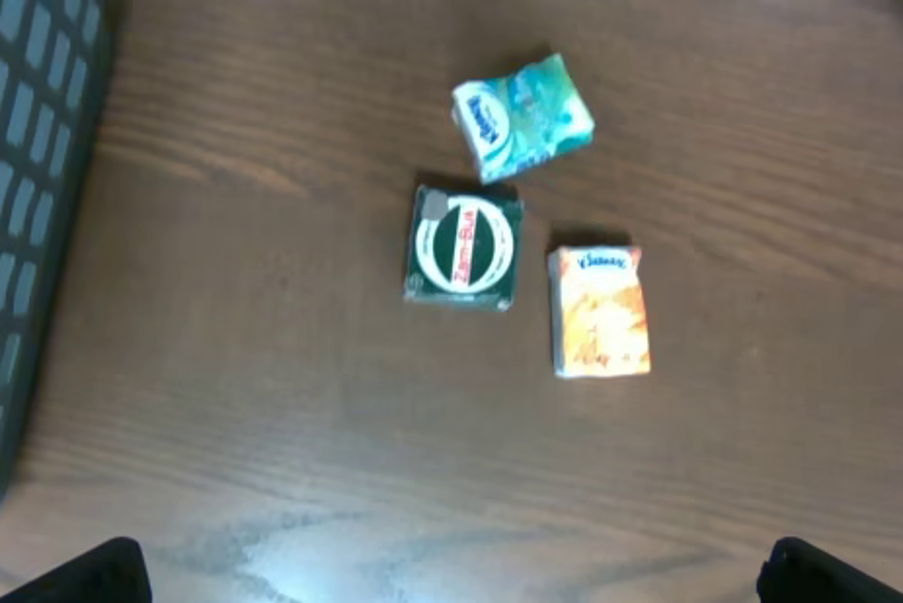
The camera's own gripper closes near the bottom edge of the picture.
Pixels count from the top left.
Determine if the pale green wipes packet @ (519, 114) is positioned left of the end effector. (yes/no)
no

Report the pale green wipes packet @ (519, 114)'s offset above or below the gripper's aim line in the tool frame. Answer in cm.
Move 4 centimetres up.

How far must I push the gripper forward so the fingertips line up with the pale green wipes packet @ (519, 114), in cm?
About 31 centimetres, forward only.

